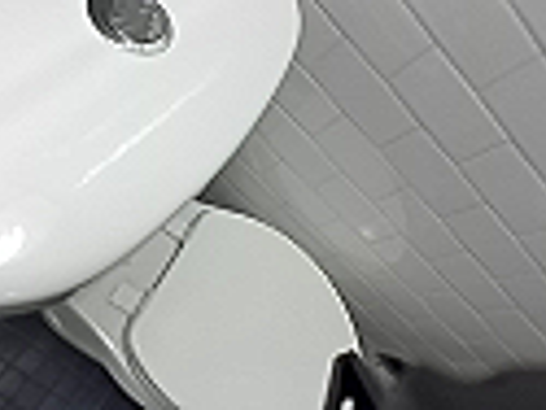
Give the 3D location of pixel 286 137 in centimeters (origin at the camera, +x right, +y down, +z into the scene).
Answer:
(2.1, -10.8, 63.2)

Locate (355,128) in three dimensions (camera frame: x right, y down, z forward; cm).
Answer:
(11.9, -10.9, 55.8)

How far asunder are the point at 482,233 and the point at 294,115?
1.091 ft

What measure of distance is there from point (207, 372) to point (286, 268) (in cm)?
23.7

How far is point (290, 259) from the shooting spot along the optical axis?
29.54 inches

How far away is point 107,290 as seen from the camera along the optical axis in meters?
0.591

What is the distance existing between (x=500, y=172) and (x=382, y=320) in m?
0.470

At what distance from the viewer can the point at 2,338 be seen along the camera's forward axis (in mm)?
870

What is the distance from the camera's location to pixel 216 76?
12.61 inches

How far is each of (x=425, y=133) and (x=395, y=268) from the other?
11.75 inches

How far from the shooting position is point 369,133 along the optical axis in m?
0.552

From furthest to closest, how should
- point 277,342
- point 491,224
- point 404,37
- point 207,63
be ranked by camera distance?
1. point 277,342
2. point 491,224
3. point 404,37
4. point 207,63

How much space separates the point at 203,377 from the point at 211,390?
2.4 cm

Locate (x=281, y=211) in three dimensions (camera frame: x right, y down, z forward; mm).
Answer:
(18, 13, 769)

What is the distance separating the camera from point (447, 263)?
25.51 inches

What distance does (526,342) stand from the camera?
682 mm

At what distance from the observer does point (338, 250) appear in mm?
765

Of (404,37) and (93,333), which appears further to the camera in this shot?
(93,333)

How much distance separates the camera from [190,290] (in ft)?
2.052

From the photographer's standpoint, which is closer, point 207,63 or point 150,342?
point 207,63

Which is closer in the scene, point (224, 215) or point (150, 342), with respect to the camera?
point (150, 342)

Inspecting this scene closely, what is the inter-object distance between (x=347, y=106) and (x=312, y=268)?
0.349 metres

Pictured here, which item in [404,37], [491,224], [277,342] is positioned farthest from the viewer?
[277,342]
